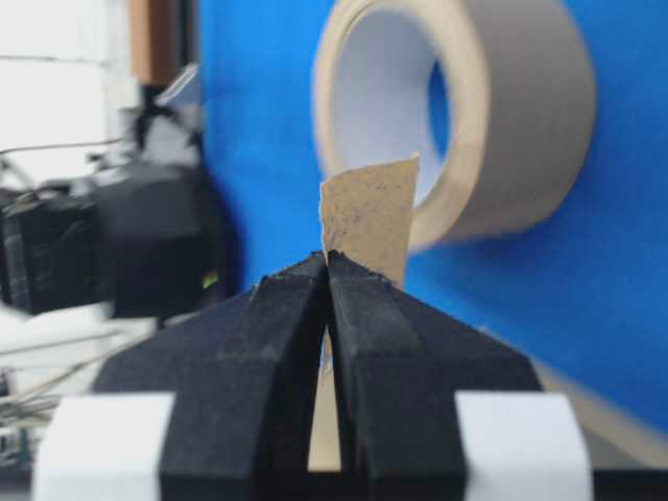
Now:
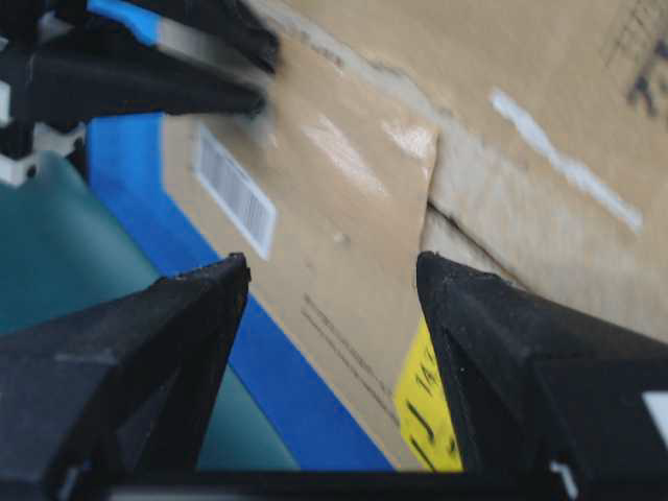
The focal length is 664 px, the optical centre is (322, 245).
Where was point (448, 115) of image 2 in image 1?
out of view
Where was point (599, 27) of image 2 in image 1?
out of view
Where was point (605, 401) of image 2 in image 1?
on the gripper
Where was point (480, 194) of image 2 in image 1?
out of view
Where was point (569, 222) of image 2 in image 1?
out of view
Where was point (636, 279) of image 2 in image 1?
out of view
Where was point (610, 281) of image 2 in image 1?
out of view
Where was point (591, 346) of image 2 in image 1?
on the gripper
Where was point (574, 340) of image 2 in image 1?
on the gripper
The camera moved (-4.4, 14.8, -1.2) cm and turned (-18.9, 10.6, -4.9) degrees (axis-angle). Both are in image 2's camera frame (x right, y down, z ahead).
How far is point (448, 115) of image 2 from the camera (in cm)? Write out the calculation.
In image 1: out of view, so can't triangulate
Depth by eye ≈ 17.7 cm
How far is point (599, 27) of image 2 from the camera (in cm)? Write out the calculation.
In image 1: out of view, so can't triangulate
Depth by eye ≈ 13.6 cm
